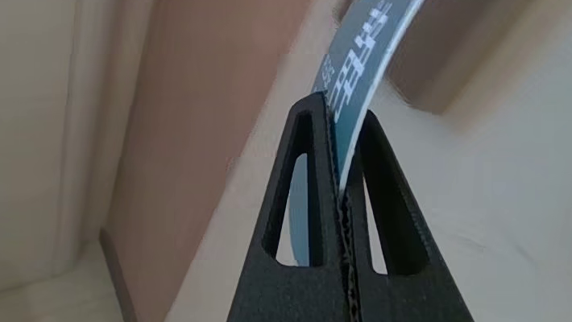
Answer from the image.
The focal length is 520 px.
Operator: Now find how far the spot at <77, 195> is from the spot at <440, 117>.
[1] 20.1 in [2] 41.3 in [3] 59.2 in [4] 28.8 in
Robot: [4] 28.8 in
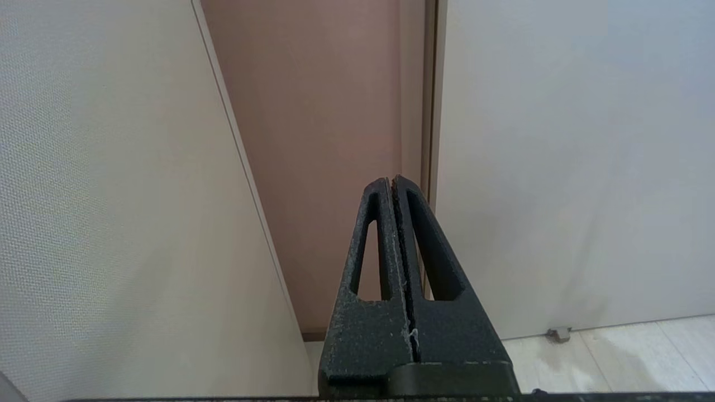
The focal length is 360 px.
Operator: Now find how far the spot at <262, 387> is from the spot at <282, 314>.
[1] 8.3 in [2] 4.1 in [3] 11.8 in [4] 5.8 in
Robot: [4] 5.8 in
